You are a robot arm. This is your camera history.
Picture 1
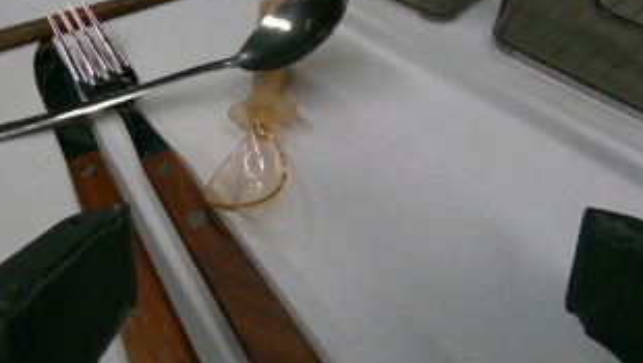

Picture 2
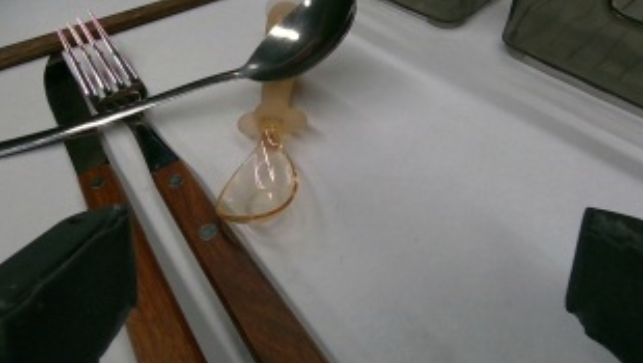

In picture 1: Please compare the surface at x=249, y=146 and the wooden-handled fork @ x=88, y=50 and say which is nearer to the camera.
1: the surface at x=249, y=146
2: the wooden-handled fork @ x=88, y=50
1

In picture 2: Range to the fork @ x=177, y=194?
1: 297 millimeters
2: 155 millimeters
2

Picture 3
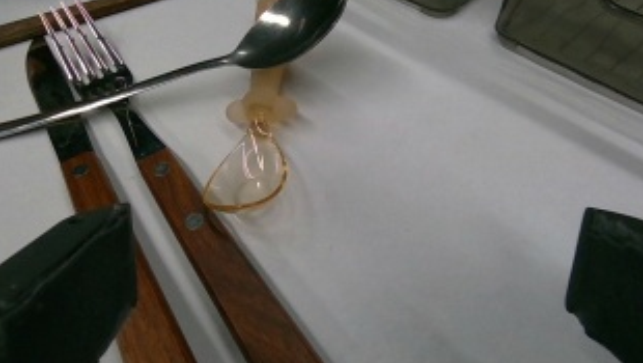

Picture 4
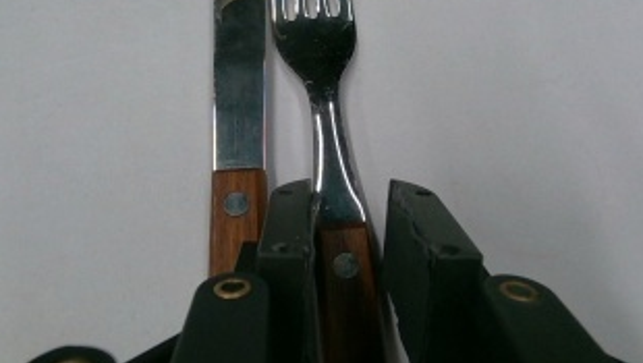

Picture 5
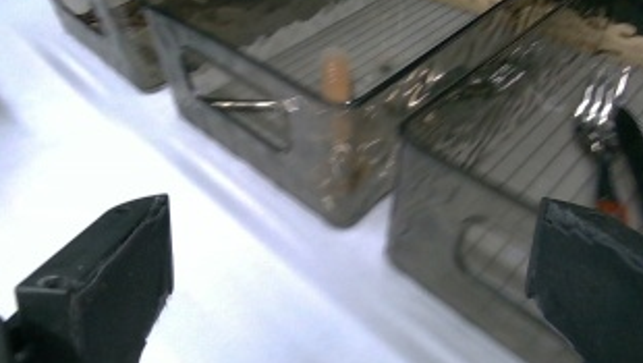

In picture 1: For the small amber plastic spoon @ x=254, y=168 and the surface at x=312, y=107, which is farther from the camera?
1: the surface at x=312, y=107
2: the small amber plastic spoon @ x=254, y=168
1

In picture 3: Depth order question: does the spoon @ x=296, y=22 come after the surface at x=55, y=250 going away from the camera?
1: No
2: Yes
2

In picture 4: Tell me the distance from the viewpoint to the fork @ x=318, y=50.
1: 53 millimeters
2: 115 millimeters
2

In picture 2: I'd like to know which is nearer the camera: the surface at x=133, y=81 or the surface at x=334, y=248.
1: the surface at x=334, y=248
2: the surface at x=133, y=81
1

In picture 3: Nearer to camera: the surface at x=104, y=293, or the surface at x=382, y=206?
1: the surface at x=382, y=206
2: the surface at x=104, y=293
2

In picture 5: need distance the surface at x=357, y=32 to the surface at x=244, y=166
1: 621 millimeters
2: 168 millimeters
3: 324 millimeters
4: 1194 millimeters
2

